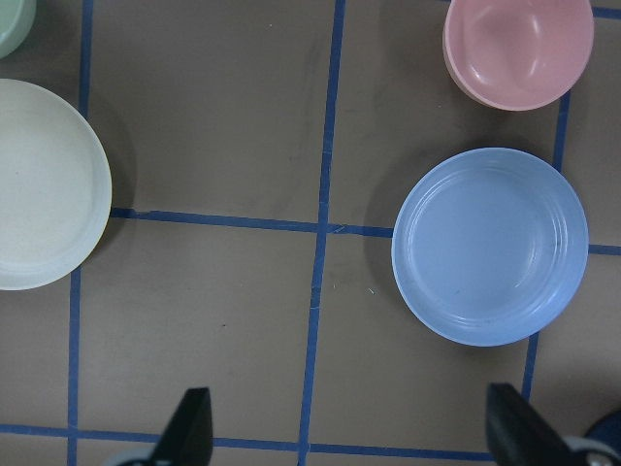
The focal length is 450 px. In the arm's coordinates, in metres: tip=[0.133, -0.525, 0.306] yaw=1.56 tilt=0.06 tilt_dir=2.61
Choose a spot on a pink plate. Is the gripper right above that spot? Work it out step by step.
Pink plate: pixel (516, 53)
Going straight down, the gripper lands at: (317, 275)
Offset right in the image: about 0.205 m
Offset up in the image: about 0.223 m
Image right, in the arm's axes = (cos(yaw), sin(yaw)) = (cos(1.56), sin(1.56)) = (0.011, 1.000)
Image up, in the arm's axes = (-sin(yaw), cos(yaw)) = (-1.000, 0.011)
Move = offset right * image right + offset up * image up = 0.205 * (0.011, 1.000) + 0.223 * (-1.000, 0.011) = (-0.221, 0.207) m
Goal = tip + move = (0.133, -0.525) + (-0.221, 0.207) = (-0.088, -0.318) m
Length of the move = sqrt((-0.221)^2 + 0.207^2) = 0.303 m
Lined up (within 0.02 m)? 0.303 >= 0.02, so no
